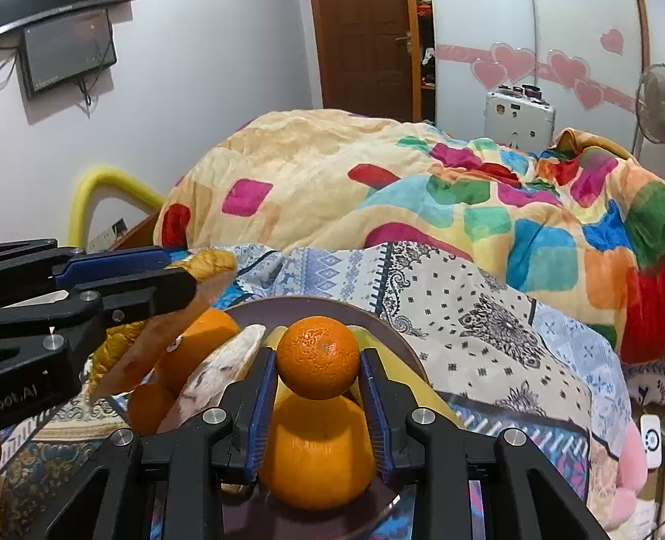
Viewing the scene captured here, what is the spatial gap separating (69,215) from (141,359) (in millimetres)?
1216

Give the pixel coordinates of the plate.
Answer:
[389, 337]

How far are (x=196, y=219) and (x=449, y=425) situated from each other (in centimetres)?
64.2

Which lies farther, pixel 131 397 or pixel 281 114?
pixel 281 114

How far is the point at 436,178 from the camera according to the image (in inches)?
21.93

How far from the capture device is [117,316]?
0.289 ft

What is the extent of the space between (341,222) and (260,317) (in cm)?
21.9

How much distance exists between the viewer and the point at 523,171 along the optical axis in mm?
707

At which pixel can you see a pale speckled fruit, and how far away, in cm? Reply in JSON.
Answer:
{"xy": [219, 372], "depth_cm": 14.1}

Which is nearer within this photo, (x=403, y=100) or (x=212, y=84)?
(x=212, y=84)

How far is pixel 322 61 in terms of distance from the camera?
86.24 inches

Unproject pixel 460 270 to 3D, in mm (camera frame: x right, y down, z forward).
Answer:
(151, -1, 345)

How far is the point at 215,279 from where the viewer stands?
0.439 feet

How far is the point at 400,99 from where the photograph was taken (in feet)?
7.055

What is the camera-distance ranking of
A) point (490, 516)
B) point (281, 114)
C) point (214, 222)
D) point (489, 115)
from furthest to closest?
point (489, 115) > point (281, 114) > point (214, 222) > point (490, 516)

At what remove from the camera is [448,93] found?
5.058ft

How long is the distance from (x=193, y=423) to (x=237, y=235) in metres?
0.461

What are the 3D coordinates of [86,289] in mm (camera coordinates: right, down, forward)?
(-86, 6, 84)

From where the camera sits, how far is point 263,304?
25.1 centimetres
